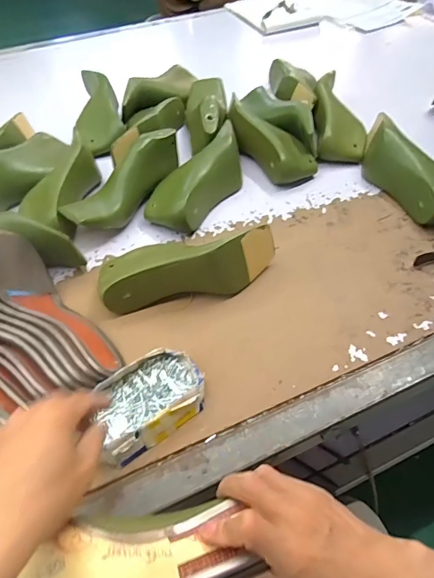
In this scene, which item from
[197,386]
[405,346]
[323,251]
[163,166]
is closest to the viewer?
[197,386]

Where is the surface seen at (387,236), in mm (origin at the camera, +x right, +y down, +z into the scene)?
(243, -74, 601)

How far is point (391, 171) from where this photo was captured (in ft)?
2.136

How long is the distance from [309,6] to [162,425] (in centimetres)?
130.4

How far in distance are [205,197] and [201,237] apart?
61mm

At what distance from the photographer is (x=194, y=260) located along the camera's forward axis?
498mm

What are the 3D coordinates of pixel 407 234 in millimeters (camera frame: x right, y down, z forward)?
(273, -78, 605)

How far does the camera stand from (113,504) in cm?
38.1

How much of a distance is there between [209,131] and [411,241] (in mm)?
348

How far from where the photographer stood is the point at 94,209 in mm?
579

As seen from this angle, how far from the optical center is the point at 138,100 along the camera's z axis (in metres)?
0.774

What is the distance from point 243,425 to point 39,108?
850 millimetres

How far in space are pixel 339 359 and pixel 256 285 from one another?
14.2 cm

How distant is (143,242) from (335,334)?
0.299m

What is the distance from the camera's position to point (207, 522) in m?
0.305

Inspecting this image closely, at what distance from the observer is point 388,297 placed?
0.527 metres

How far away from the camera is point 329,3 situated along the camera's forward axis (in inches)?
48.92

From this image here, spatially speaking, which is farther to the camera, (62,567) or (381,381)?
(381,381)

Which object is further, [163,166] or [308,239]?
[163,166]

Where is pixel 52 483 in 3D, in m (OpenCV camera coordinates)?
(-0.103, 0.122, 0.264)

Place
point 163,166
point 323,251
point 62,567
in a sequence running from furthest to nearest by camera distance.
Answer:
1. point 163,166
2. point 323,251
3. point 62,567

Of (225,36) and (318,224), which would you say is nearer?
(318,224)

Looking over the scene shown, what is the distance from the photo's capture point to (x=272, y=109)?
735 mm
